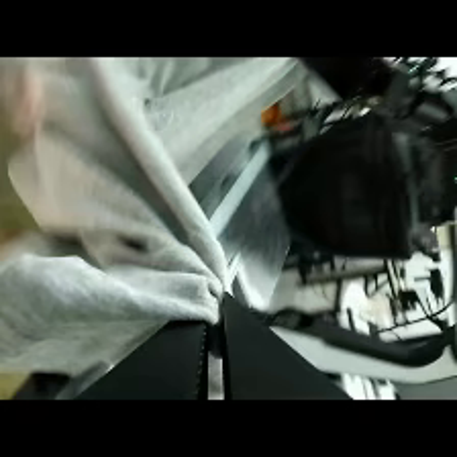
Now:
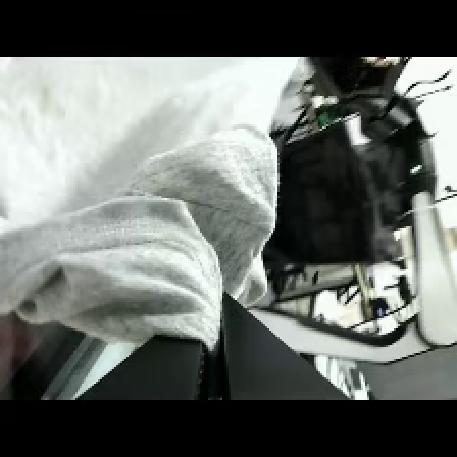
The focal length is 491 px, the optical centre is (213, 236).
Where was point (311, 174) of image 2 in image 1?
[346, 160]
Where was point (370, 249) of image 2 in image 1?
[403, 245]
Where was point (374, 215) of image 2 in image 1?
[411, 208]
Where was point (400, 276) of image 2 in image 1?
[433, 268]
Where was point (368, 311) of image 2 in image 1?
[396, 303]
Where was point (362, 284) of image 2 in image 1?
[392, 274]
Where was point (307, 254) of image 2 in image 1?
[336, 243]
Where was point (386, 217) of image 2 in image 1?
[424, 209]
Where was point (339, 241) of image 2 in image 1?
[371, 233]
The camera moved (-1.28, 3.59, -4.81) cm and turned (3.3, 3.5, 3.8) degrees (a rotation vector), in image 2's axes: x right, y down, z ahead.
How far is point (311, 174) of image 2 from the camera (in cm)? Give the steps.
In image 1: (346, 160)
Lens distortion: small
Corrected for the turn = (346, 160) rotated by (-3.3, -3.5, -3.8) degrees = (309, 182)
Disparity in y = 182 - 174 = 8 px, too small to triangulate
Estimated depth ≈ 174.0 cm
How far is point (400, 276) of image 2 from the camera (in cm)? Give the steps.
In image 1: (433, 268)
Lens distortion: small
Corrected for the turn = (433, 268) rotated by (-3.3, -3.5, -3.8) degrees = (401, 282)
Disparity in y = 282 - 276 = 6 px, too small to triangulate
Estimated depth ≈ 324.2 cm
